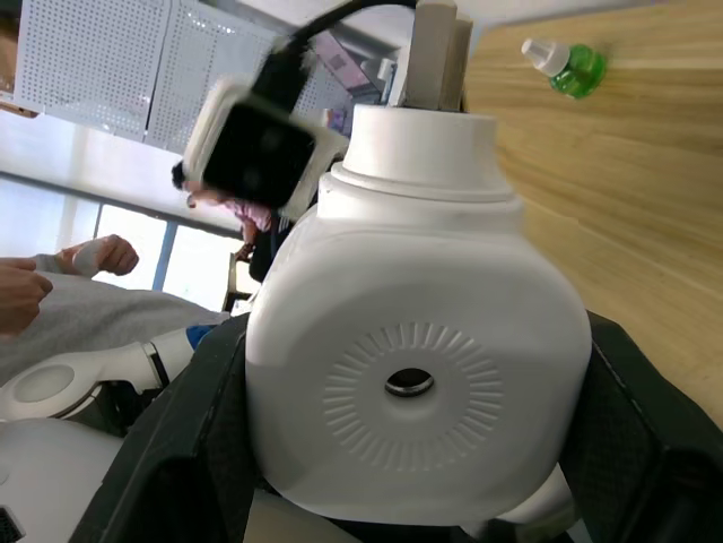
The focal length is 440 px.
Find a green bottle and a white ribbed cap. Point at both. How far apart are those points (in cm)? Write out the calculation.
Green bottle: pixel (576, 68), depth ≈ 40.2 cm
White ribbed cap: pixel (548, 55), depth ≈ 40.0 cm
Difference across the image ≈ 2.9 cm
Depth difference = 40.2 - 40.0 = 0.2 cm
Distance = √(difference across the image² + depth difference²) = √(2.9² + 0.2²) = 2.9 cm
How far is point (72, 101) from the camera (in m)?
1.12
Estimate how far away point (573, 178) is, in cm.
42.2
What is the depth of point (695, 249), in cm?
30.0
